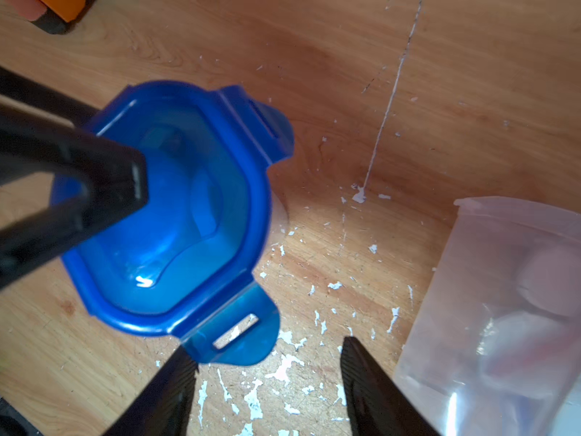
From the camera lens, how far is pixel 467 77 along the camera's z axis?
0.22m

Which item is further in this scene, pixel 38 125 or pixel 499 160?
pixel 499 160

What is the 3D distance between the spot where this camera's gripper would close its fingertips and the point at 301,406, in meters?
0.16

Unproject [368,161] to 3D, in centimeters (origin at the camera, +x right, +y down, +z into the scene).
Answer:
(6.8, -4.7, 22.3)

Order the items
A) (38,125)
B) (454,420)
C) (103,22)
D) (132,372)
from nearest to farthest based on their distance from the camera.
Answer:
(38,125)
(454,420)
(132,372)
(103,22)

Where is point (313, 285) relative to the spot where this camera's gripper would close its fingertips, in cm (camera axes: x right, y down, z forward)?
(2.6, 0.7, 12.5)

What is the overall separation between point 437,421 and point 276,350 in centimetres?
13.6

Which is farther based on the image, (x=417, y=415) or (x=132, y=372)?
(x=132, y=372)

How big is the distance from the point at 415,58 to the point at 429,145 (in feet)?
0.24

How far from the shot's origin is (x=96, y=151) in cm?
5.7

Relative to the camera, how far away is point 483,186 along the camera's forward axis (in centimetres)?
21.5

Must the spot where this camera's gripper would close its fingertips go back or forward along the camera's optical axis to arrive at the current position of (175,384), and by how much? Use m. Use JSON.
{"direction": "back", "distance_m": 0.022}

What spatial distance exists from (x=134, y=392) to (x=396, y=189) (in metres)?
0.30

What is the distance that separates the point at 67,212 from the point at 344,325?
0.21 meters

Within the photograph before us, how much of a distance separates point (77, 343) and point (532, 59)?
1.589 feet

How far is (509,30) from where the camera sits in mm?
219

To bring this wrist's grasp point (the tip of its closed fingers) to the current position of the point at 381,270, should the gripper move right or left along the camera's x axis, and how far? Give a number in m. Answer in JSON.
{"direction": "right", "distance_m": 0.084}

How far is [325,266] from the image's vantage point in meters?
0.22

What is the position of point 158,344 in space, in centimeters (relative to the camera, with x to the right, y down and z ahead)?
(-12.9, 11.4, 22.9)

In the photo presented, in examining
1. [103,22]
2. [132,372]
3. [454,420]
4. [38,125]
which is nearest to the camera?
[38,125]

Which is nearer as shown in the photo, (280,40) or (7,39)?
(280,40)

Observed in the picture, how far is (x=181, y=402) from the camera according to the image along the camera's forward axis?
0.08 m

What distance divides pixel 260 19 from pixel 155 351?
0.32 meters

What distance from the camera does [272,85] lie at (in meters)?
0.23

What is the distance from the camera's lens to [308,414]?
0.21 meters

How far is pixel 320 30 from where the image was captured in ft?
0.76

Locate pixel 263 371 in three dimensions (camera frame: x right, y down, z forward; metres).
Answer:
(-0.026, 0.128, 0.220)
